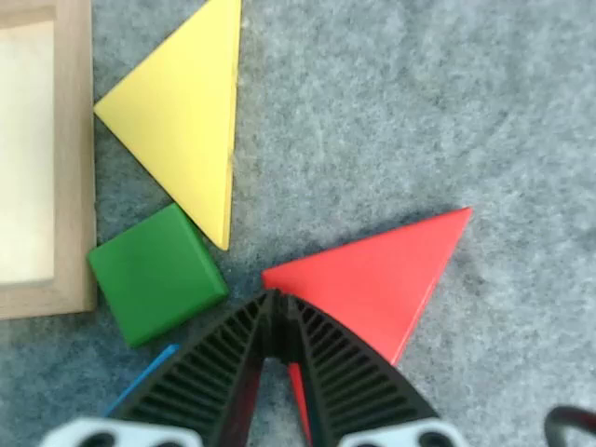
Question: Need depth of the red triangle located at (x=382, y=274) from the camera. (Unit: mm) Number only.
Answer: 127

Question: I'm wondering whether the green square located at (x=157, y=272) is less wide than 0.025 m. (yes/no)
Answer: No.

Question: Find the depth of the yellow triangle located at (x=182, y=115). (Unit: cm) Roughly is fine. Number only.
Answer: 14

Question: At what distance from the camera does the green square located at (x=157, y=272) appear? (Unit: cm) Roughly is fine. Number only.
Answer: 13

